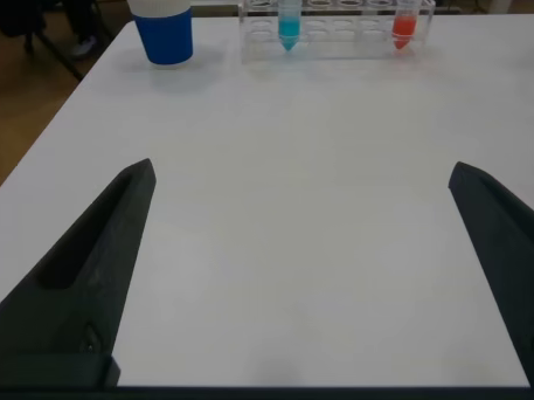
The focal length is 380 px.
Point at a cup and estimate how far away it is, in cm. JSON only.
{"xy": [171, 27], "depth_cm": 43.9}
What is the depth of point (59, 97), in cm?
183.8
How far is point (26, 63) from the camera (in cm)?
210.6
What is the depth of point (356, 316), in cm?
23.4
